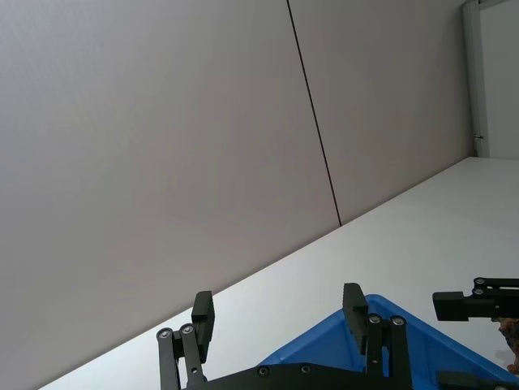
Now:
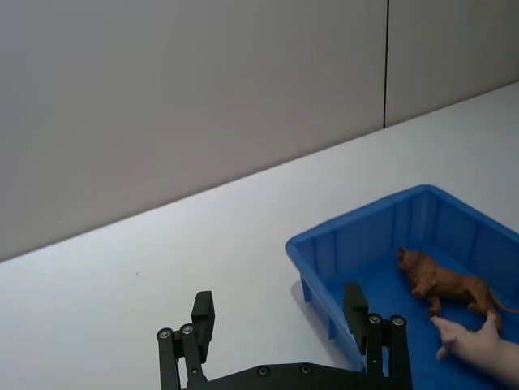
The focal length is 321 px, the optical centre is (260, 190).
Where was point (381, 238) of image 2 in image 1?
[334, 362]
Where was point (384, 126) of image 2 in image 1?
[340, 224]
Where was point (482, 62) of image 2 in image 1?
[416, 153]
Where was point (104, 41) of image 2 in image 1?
[53, 197]
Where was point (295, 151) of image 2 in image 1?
[257, 263]
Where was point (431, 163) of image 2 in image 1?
[386, 259]
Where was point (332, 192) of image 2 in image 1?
[294, 305]
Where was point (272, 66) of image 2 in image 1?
[219, 190]
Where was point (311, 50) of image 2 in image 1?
[254, 171]
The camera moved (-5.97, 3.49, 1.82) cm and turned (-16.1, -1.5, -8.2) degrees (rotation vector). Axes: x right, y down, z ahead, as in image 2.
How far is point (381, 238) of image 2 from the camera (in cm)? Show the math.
In image 1: (334, 362)
Lens distortion: small
Corrected for the turn = (334, 362) rotated by (16.1, 1.5, 8.2) degrees = (318, 268)
Shift in x = 318 - 381 = -63 px
Pixels from centre = 318 - 260 = 58 px
Depth = (focal length * move right - pixels from centre * move ahead) / shift = (321 * (-5.97) - 58 * 1.82) / (-63) = (-1916.37 - 105.56) / (-63) = -2021.93 / (-63) = 32.1 cm
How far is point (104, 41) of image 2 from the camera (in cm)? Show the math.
In image 1: (53, 197)
Lens distortion: small
Corrected for the turn = (53, 197) rotated by (16.1, 1.5, 8.2) degrees = (63, 75)
Shift in x = 63 - 104 = -41 px
Pixels from centre = 63 - 260 = -197 px
Depth = (focal length * move right - pixels from centre * move ahead) / shift = (321 * (-5.97) - (-197) * 1.82) / (-41) = (-1916.37 - (-358.54)) / (-41) = -1557.83 / (-41) = 38.0 cm
